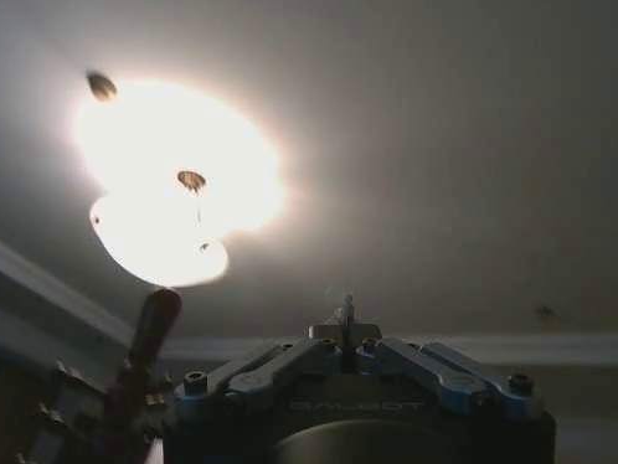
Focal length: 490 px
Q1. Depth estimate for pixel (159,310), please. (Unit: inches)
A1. 42.0 in.

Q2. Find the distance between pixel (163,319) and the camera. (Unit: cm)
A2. 107.0 cm.

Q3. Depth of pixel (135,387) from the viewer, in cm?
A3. 104.3 cm.

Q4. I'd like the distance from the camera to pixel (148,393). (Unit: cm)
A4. 105.4 cm.

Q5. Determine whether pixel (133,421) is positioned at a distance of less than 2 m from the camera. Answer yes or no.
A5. Yes.

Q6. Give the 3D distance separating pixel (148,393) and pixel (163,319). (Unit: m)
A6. 0.160 m.

